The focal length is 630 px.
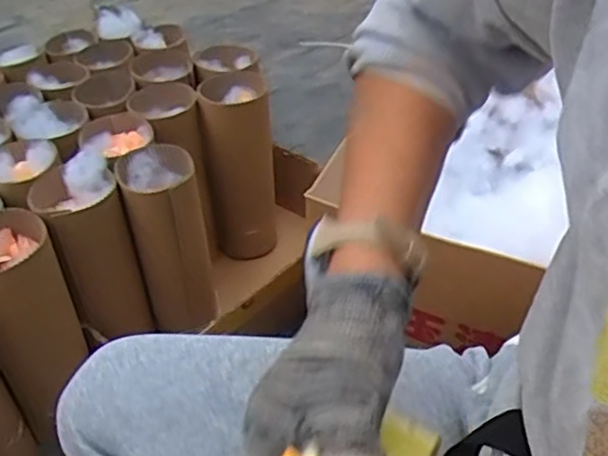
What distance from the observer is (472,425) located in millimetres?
433

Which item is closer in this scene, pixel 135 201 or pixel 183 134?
pixel 135 201

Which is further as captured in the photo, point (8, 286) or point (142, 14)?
point (142, 14)

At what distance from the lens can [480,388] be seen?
461 millimetres

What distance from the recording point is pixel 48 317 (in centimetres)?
69.7

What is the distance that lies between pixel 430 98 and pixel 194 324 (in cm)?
60.2

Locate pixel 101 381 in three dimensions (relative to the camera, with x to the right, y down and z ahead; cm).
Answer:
(-13.7, 10.4, 42.2)

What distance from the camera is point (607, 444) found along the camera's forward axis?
0.741 feet

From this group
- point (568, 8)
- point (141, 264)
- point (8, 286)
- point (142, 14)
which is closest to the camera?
point (568, 8)

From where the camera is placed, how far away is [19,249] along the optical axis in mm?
654

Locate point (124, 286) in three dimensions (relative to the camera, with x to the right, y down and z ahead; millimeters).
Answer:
(-221, 72, 766)

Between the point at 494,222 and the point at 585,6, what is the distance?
689 millimetres

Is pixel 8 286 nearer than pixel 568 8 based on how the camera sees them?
No

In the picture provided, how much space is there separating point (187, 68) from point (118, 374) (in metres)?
0.58

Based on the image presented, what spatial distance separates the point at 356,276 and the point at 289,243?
2.343ft

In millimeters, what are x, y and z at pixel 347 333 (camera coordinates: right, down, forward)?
(18, 45, 268)

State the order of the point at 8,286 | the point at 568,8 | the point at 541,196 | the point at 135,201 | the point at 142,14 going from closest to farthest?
the point at 568,8 → the point at 8,286 → the point at 135,201 → the point at 541,196 → the point at 142,14

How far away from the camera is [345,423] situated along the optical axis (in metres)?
0.24

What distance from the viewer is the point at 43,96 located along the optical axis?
2.669 ft

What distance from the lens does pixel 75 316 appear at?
73.0cm

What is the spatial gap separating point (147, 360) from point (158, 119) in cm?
43.7

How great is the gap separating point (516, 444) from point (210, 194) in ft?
2.10

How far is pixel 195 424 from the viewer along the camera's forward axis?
411mm
